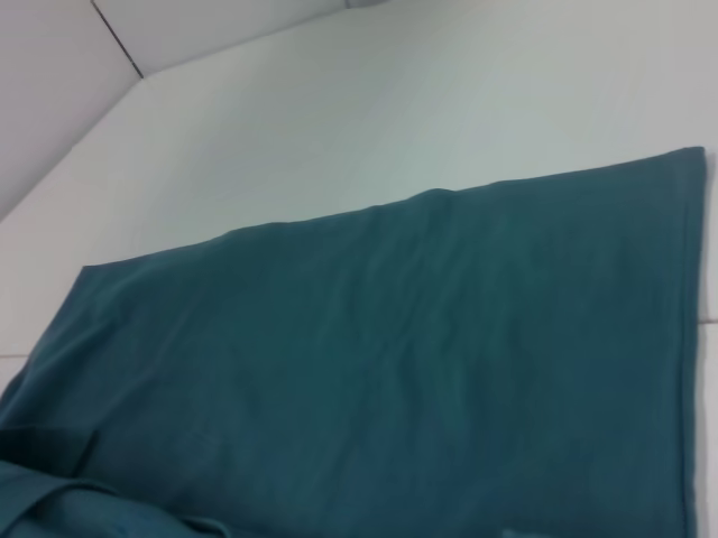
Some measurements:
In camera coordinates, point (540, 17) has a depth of 672 millimeters.
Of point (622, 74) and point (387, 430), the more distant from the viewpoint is point (622, 74).
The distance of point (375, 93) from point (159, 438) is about 426 millimeters.
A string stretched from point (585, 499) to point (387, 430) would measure 107 millimeters.
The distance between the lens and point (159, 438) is 423 millimeters.
